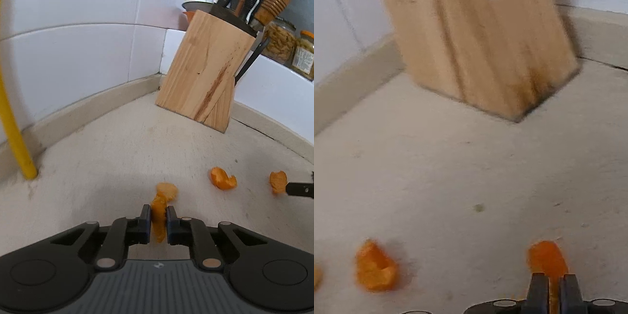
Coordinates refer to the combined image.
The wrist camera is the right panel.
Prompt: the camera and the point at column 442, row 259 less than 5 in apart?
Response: No

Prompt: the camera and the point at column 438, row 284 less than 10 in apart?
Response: Yes

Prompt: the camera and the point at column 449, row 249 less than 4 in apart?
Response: No

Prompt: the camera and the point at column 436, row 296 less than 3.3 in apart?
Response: No

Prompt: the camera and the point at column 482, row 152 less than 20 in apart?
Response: Yes

